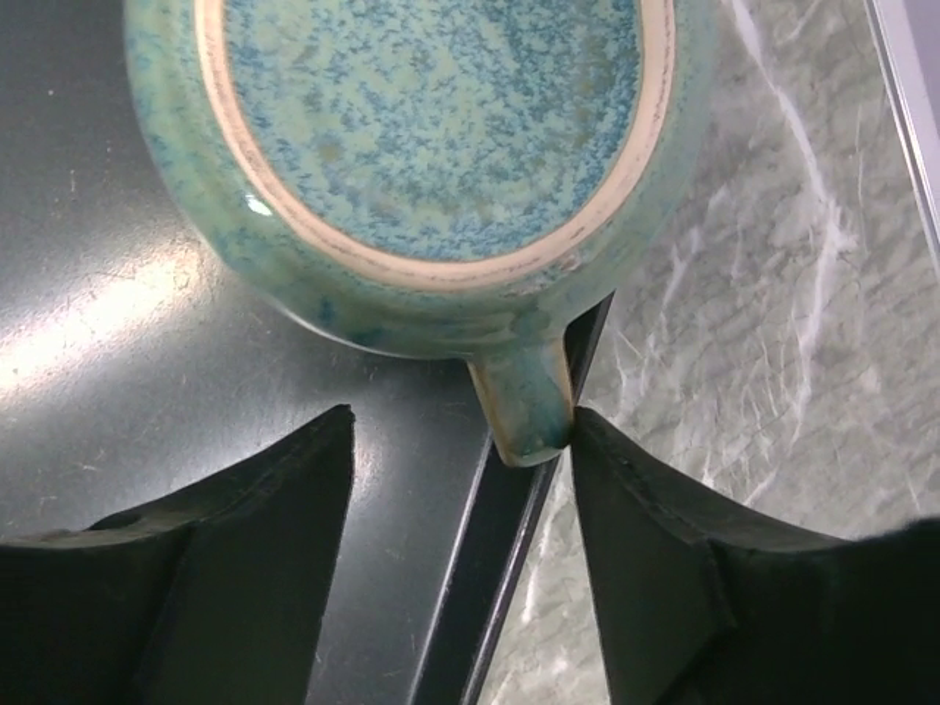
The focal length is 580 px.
How far must the end effector move forward until its tips are level with the black tray at (x=132, y=338)? Round it.
=> Approx. 1 inch.
What's the distance from the claw tips to the teal mug at (x=435, y=132)? Round it.
=> About 3 inches.
Is the black tray at (x=132, y=338) left or right of the robot hand?
=> Left, no doubt.
